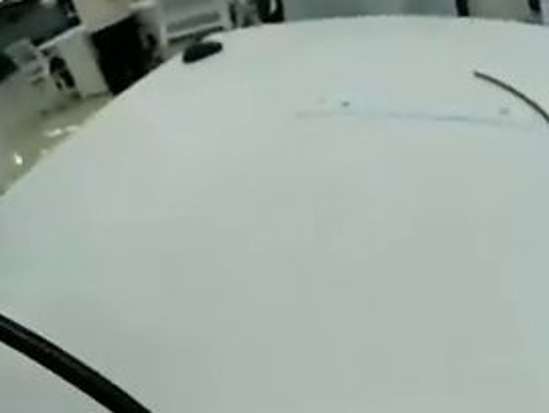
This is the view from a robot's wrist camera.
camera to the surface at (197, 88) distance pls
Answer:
74.9 cm
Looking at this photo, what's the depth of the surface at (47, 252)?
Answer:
41.9 cm
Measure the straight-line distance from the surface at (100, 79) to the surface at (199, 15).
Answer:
136.7 cm
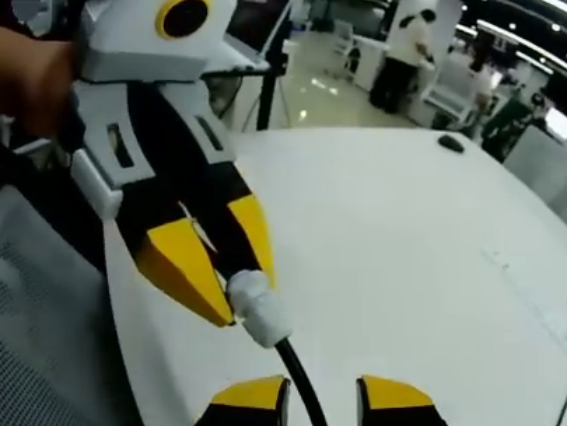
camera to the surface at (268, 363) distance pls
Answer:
26.4 cm
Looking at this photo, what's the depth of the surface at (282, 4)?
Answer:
47.2 cm
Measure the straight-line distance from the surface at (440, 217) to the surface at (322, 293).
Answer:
32.1 cm
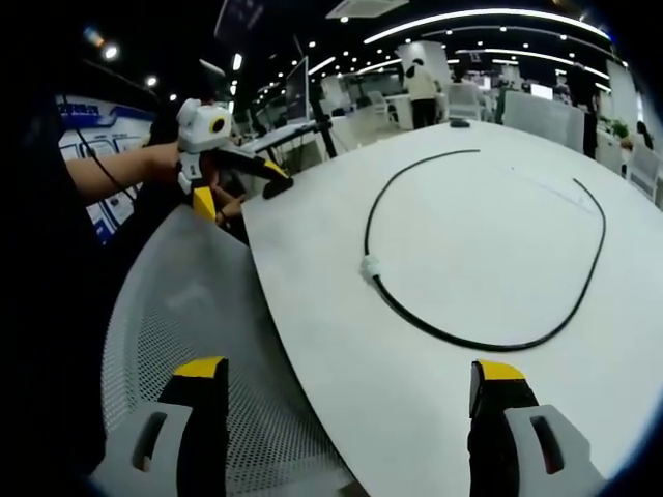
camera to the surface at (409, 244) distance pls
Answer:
29.6 cm
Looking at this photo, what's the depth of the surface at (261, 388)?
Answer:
19.3 cm
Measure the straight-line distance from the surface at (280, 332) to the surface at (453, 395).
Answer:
19.7 cm
